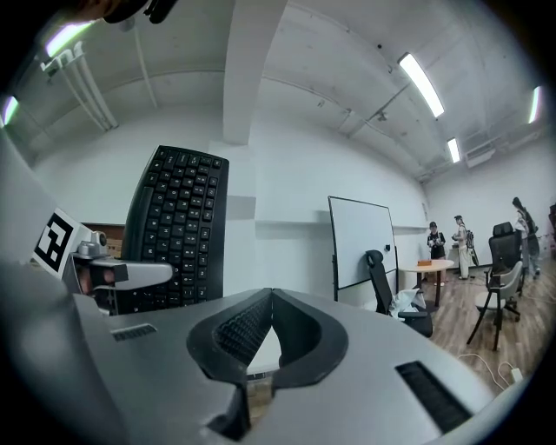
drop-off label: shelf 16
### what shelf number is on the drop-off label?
shelf 16

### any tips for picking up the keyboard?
grip it gently by its edges so you don't press the keys or strain the casing.

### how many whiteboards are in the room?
just one

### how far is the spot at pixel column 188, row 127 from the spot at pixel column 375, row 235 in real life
2.56 m

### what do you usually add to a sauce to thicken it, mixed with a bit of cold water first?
cornstarch

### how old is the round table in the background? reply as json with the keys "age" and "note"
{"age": null, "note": "can't tell the table's age from a photo"}

